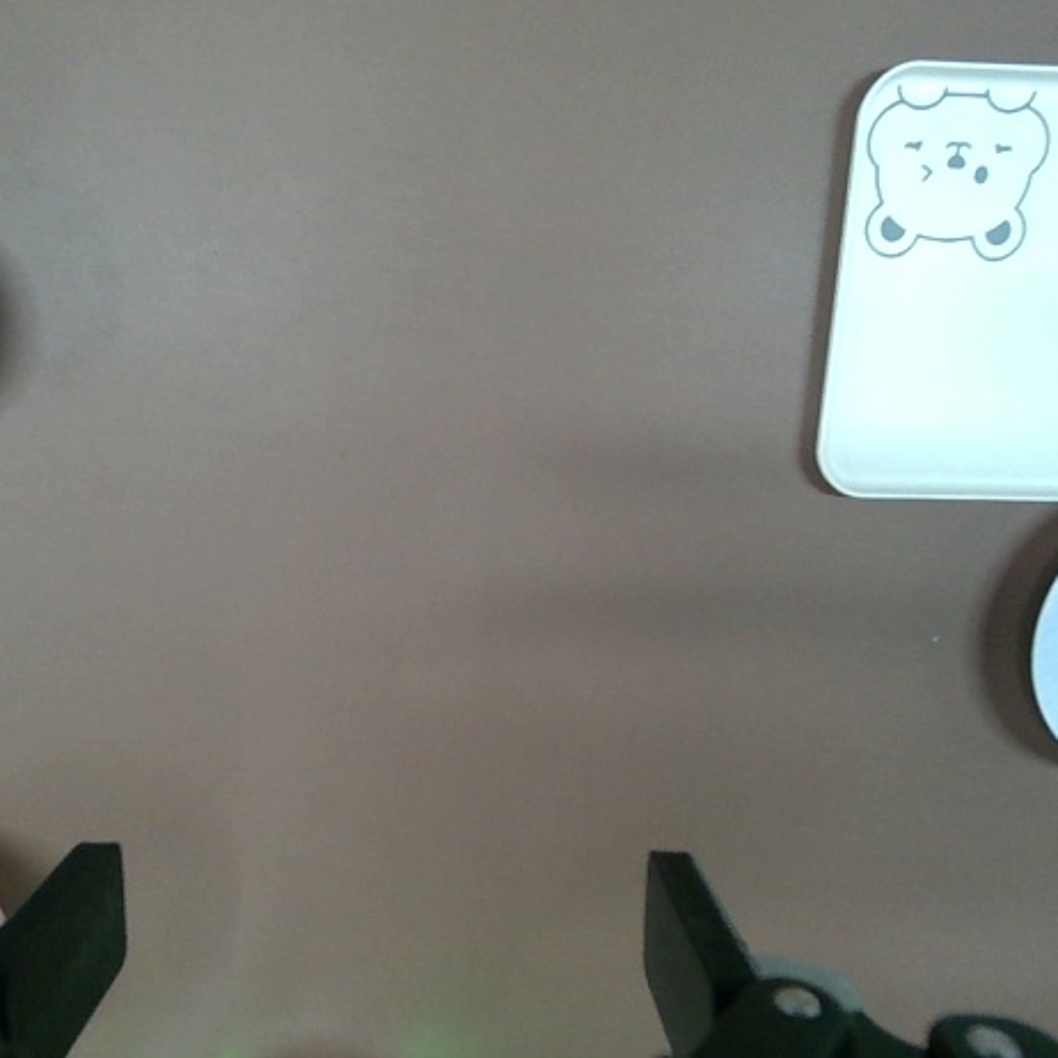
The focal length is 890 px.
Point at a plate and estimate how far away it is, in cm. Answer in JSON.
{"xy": [997, 349], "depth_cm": 58.0}
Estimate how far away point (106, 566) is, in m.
0.593
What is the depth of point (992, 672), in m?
0.635
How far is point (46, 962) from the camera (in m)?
0.124
